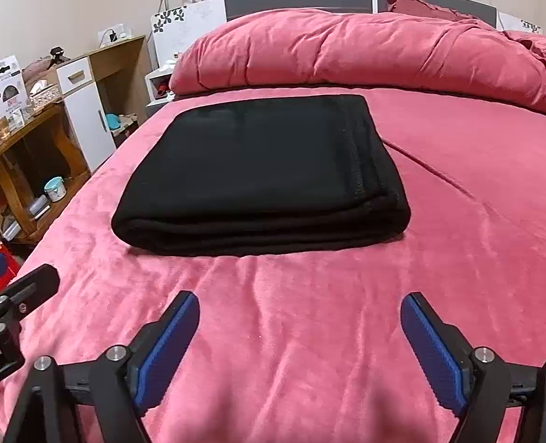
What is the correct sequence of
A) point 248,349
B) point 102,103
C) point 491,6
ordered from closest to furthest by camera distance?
1. point 248,349
2. point 491,6
3. point 102,103

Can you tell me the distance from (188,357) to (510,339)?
10.41 inches

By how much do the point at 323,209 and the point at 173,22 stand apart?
78.56 inches

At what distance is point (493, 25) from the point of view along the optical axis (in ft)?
3.924

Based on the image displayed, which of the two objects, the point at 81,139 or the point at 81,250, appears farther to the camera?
the point at 81,139

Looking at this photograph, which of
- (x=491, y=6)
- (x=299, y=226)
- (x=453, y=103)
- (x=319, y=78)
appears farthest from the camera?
(x=491, y=6)

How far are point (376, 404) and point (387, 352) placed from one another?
42mm

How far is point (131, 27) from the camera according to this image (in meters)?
1.619

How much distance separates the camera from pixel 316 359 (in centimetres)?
19.2

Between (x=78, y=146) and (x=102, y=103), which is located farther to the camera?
(x=102, y=103)

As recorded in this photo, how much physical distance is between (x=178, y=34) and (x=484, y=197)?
2015mm

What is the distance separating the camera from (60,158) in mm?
1161

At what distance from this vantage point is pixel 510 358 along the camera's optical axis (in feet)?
0.485

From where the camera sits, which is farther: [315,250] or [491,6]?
[491,6]

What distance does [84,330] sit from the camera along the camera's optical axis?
22.2 cm

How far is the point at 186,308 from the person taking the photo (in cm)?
10.3

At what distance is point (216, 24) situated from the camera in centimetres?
152.9

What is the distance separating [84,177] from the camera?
50.24 inches

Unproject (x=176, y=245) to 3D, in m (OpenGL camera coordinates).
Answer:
(-0.098, -0.024, -0.280)

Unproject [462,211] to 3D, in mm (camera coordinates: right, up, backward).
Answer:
(208, 10, -268)

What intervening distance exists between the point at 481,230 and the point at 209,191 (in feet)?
0.918

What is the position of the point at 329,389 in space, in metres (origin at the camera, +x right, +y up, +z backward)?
(0.037, -0.118, -0.173)

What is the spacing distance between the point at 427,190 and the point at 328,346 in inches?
8.52
